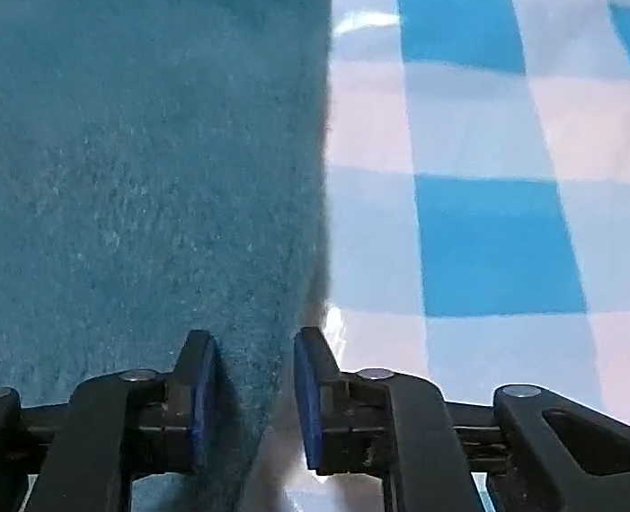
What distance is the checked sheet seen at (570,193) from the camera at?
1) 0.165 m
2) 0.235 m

2

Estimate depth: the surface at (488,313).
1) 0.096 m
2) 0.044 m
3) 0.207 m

3

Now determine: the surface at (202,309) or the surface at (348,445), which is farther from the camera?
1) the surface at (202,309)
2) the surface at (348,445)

1

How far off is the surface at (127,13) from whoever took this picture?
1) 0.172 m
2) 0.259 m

2

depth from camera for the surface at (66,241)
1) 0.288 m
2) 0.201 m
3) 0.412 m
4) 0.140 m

2

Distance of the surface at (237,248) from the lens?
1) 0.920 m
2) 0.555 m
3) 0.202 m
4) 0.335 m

3

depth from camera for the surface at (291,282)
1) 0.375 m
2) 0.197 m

2

